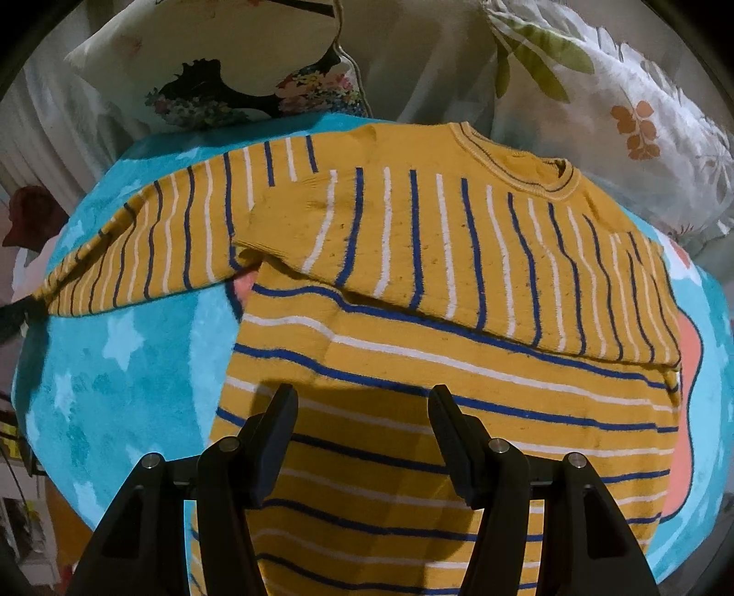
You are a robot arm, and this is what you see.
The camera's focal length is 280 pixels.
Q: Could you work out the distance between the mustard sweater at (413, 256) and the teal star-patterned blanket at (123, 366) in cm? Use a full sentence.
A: In the real scene, the mustard sweater at (413, 256) and the teal star-patterned blanket at (123, 366) are separated by 23.9 cm, point to point.
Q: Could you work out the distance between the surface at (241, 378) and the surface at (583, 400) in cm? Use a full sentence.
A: In the real scene, the surface at (241, 378) and the surface at (583, 400) are separated by 21.3 cm, point to point.
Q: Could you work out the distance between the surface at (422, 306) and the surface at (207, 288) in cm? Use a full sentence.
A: In the real scene, the surface at (422, 306) and the surface at (207, 288) are separated by 15.5 cm, point to point.
